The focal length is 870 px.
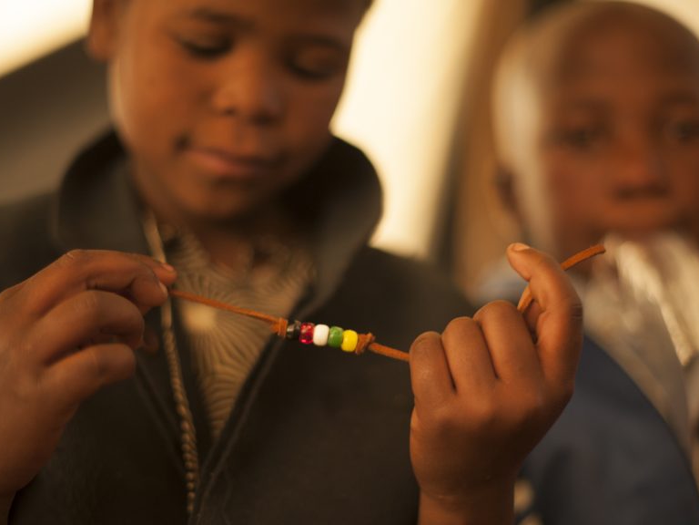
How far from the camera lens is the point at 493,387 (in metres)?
0.44

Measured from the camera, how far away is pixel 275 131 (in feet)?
1.94

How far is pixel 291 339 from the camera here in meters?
0.50

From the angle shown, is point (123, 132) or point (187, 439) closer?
point (187, 439)

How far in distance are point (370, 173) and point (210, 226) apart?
0.13 meters

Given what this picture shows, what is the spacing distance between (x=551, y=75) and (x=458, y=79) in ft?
0.84

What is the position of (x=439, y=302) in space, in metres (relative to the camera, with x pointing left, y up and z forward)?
(-0.07, -0.03, 0.66)

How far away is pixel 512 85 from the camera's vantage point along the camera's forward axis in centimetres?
92

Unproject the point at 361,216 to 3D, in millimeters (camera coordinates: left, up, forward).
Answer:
(-9, 34, 638)

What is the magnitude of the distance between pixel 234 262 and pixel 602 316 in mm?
327

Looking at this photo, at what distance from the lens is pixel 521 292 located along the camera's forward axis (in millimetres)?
713

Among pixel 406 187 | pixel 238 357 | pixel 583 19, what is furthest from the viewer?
pixel 406 187

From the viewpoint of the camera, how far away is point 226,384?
58 cm

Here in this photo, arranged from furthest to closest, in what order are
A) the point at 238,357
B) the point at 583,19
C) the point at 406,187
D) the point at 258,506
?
the point at 406,187 → the point at 583,19 → the point at 238,357 → the point at 258,506

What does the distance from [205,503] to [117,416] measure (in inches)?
2.9

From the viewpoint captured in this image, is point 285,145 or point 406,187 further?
point 406,187

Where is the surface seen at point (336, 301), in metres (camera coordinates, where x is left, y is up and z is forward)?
(0.01, -0.03, 0.60)

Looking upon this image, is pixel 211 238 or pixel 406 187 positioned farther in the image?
pixel 406 187

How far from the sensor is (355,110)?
936 millimetres

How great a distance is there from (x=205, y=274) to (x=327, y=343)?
180 millimetres

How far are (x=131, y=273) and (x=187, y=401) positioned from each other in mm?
123

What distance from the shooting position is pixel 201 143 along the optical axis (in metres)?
0.59

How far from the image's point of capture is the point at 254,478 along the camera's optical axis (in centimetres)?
51
